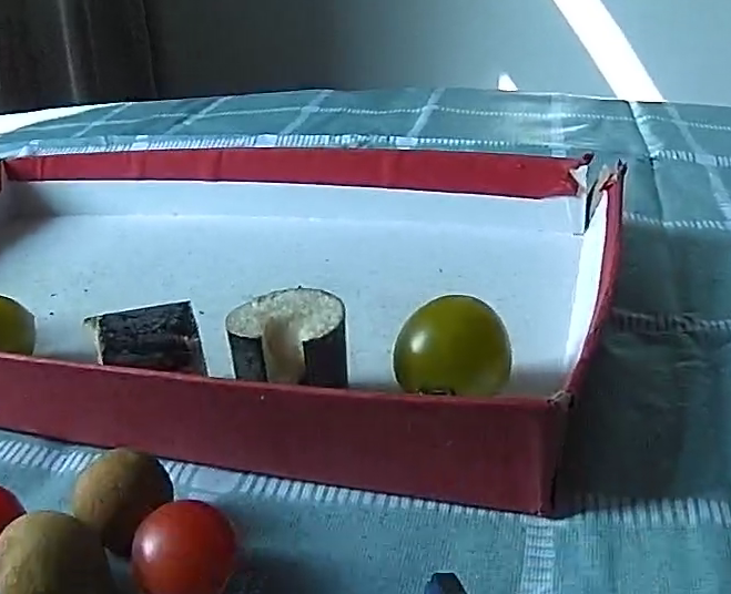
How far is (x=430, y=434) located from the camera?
20.0cm

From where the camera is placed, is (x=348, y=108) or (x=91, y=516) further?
(x=348, y=108)

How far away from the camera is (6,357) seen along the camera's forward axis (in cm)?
22.9

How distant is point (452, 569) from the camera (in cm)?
19.0

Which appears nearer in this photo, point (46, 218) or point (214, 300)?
point (214, 300)

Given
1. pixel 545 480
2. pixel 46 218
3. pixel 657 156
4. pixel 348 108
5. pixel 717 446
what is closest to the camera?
pixel 545 480

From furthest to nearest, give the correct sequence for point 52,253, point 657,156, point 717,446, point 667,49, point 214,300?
point 667,49 > point 657,156 > point 52,253 > point 214,300 > point 717,446

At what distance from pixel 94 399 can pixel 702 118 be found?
1.638 ft

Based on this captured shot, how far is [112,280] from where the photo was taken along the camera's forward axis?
1.137 feet

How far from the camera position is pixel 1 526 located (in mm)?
188

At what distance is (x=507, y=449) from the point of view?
0.645ft

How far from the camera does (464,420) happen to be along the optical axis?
195 mm

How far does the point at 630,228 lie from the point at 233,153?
0.19 meters

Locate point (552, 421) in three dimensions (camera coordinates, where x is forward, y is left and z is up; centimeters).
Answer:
(19.2, -4.5, -2.9)

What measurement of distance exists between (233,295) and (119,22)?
3.890ft

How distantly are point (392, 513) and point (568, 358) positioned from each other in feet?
0.30

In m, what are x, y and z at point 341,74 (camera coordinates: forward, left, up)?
(1.269, 0.037, 0.349)

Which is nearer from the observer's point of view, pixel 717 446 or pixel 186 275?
pixel 717 446

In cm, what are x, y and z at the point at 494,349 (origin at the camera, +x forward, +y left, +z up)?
(23.3, -3.6, -1.5)

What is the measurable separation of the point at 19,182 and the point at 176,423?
0.27 meters

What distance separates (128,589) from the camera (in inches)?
7.28

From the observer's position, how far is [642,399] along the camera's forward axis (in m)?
0.25

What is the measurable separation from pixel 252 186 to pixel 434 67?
0.86m
